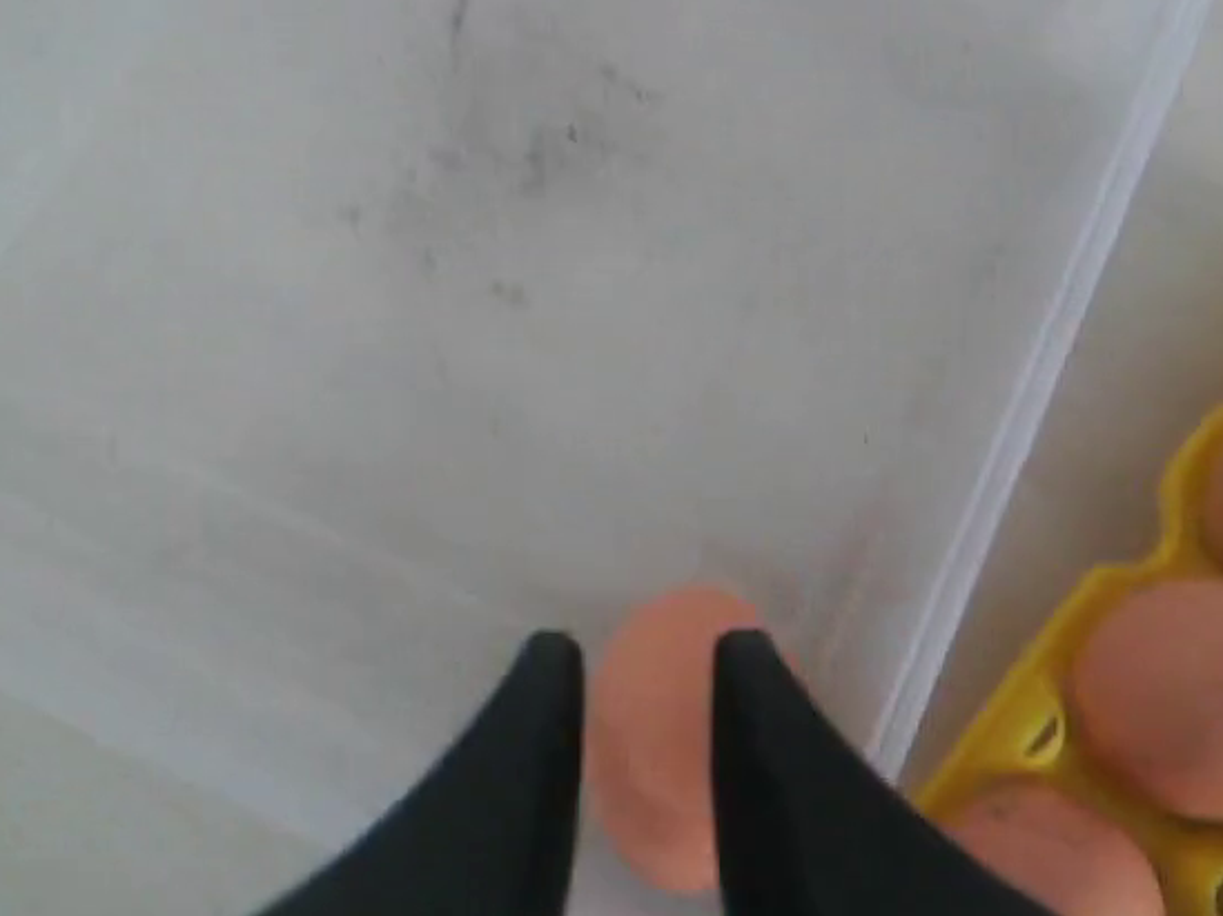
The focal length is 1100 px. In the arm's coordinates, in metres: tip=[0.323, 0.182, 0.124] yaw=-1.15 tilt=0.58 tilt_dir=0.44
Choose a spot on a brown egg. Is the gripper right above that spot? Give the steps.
Brown egg: at (1212, 689)
Where the gripper would land: (653, 688)
Error right in the image ≈ 0.090 m
Error up in the image ≈ 0.003 m
Image right, in the arm's axes = (cos(yaw), sin(yaw)) = (cos(-1.15), sin(-1.15)) = (0.408, -0.913)
Image up, in the arm's axes = (-sin(yaw), cos(yaw)) = (0.913, 0.408)
Move = error right × image right + error up × image up = 0.090 × (0.408, -0.913) + 0.003 × (0.913, 0.408) = (0.039, -0.081) m
New position = tip + move = (0.323, 0.182) + (0.039, -0.081) = (0.362, 0.101) m
Distance to move = √(0.039² + (-0.081)²) = 0.090 m
Lined up (within 0.02 m)? 0.090 ≥ 0.02, so no
